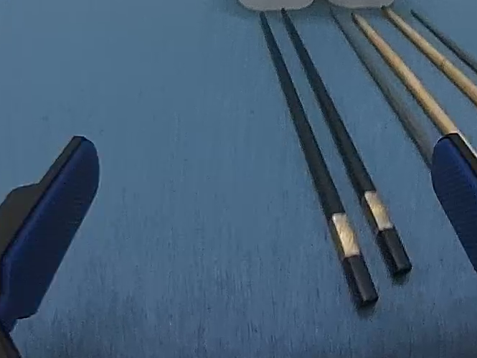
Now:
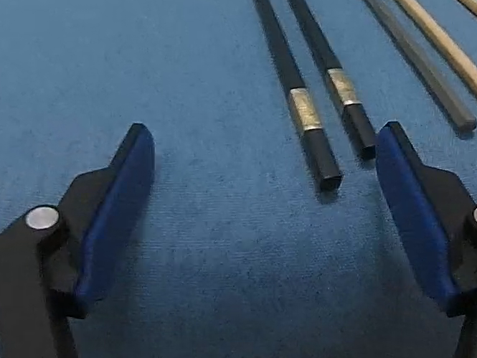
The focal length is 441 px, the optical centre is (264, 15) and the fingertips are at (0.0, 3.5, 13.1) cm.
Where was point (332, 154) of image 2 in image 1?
[369, 277]
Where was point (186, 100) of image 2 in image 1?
[237, 223]
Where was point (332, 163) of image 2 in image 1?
[369, 285]
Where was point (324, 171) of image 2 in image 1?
[363, 292]
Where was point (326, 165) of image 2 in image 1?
[364, 287]
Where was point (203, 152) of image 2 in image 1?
[256, 275]
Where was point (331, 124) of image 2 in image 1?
[367, 245]
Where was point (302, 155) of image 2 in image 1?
[344, 277]
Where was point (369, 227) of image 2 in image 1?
[399, 335]
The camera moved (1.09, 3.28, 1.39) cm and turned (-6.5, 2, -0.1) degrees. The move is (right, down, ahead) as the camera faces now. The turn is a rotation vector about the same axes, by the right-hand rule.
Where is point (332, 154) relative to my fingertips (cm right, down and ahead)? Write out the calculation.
Same point in image 1: (369, 277)
Lens distortion: too large to triangulate
Depth by eye ≈ 12.7 cm
Right of the camera ≈ 2.0 cm
Down from the camera ≈ 4.2 cm
From the fingertips = (right, down, depth) − fingertips = (2.0, 4.2, 12.7) − (0.0, 3.5, 13.1) = (2.0, 0.7, -0.4) cm
Would the fingertips close on that exact spot? maybe
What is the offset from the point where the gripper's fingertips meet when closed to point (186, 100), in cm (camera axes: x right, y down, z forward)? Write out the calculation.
Same point in image 1: (237, 223)
Lens distortion: too large to triangulate
Depth by eye ≈ 15.2 cm
Right of the camera = (x − centre x) × depth ÷ focal length = (186 − 264) × 15.2 ÷ 441 = -2.7 cm
Down from the camera = (y − centre y) × depth ÷ focal length = (100 − 15) × 15.2 ÷ 441 = 2.9 cm
From the fingertips = (right, down, depth) − fingertips = (-2.7, 2.9, 15.2) − (0.0, 3.5, 13.1) = (-2.7, -0.6, 2.1) cm
Would the fingertips close on that exact spot? no
